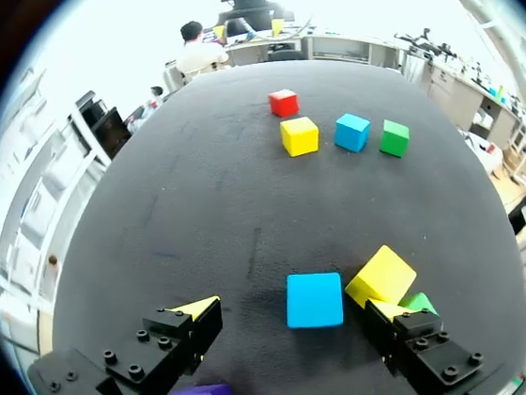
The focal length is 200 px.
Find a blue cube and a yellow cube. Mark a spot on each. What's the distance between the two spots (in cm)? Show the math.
Blue cube: pixel (316, 299), depth ≈ 10.1 cm
Yellow cube: pixel (383, 275), depth ≈ 10.6 cm
Difference across the image ≈ 4.3 cm
Depth difference = 10.6 - 10.1 = 0.5 cm
Distance = sqrt(difference across the image^2 + depth difference^2) = sqrt(4.3^2 + 0.5^2) = 4.3 cm
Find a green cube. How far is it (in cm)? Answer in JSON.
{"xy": [416, 301], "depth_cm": 9.6}
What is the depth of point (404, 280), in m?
0.103
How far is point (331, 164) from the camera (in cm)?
19.6
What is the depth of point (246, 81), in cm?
36.6
